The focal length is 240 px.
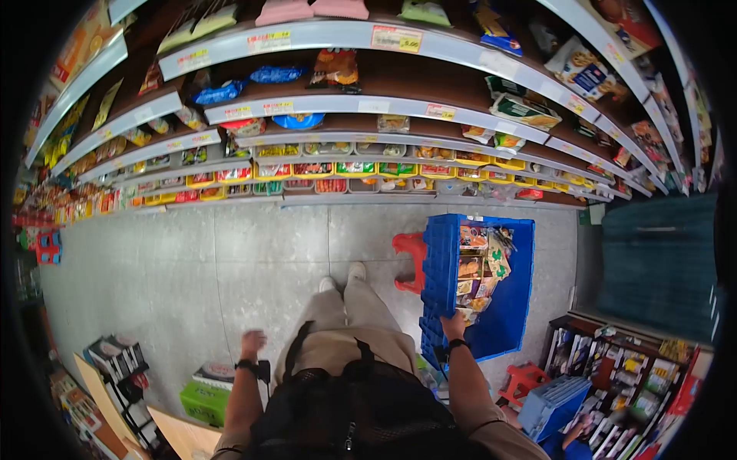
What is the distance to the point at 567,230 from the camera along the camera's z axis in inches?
67.01

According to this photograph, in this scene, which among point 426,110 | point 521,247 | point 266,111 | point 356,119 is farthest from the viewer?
point 521,247

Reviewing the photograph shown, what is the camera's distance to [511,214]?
1732 millimetres

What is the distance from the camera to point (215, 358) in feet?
4.713

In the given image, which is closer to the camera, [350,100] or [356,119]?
[350,100]

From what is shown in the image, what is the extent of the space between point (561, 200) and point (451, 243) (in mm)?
1739

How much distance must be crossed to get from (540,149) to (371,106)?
0.583 m

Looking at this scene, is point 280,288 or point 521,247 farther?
point 280,288

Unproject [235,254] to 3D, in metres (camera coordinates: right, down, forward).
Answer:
(-0.901, 0.131, 1.360)

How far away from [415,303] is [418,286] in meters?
0.421

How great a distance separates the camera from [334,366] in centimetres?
42.1

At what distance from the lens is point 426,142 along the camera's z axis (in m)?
0.633

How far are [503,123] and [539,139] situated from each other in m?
0.145

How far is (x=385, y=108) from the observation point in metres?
0.446

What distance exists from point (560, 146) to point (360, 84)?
0.619 m

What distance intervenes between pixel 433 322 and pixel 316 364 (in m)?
0.554

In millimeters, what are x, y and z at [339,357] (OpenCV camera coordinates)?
(-71, 257, 449)

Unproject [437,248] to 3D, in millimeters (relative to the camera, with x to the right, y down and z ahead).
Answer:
(243, 53, 878)

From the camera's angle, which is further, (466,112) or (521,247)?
(521,247)

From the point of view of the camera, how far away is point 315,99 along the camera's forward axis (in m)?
0.411

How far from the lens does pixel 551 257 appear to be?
172.6cm

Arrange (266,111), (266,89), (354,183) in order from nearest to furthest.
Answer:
(266,89) → (266,111) → (354,183)

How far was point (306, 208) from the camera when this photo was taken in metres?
1.442
